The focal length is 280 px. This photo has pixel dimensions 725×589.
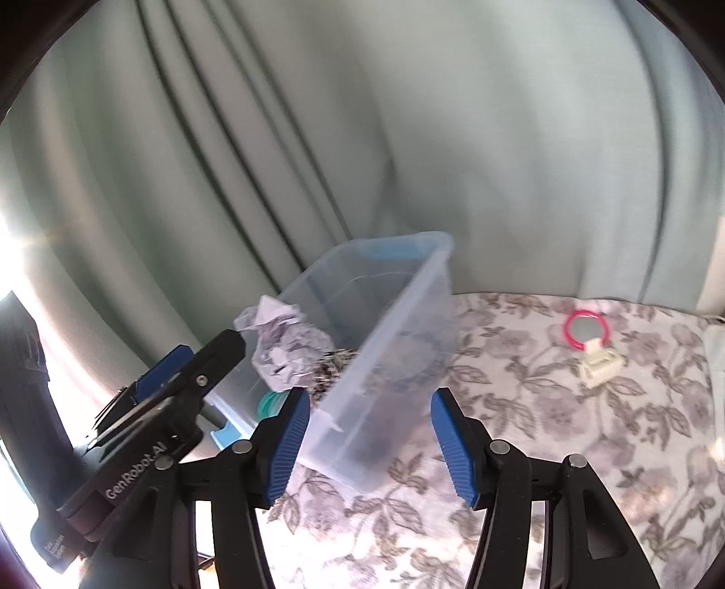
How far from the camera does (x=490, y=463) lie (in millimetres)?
68

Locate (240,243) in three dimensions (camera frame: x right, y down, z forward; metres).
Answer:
(-0.179, -0.106, 0.366)

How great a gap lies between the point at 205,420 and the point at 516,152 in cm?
49.7

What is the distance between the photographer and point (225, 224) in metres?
0.339

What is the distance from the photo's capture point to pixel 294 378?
29.3 centimetres

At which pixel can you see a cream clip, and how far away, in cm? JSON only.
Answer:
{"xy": [601, 365], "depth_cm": 25.0}

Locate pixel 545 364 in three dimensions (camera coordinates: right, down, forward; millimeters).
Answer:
(229, 60, 298)

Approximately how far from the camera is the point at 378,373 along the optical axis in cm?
23.4

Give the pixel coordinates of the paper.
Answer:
(286, 349)

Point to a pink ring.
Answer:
(585, 329)

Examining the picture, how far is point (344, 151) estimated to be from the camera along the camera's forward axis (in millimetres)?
361

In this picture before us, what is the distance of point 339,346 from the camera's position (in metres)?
0.452

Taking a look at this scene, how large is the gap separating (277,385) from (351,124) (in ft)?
1.170

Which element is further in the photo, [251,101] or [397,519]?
[251,101]

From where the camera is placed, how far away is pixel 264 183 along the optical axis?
35.4 centimetres

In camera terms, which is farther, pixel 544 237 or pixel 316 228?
pixel 316 228

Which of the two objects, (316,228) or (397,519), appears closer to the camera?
(397,519)

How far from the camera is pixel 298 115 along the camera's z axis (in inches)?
12.93

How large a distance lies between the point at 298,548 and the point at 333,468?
0.154 metres

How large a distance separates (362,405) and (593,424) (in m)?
0.254
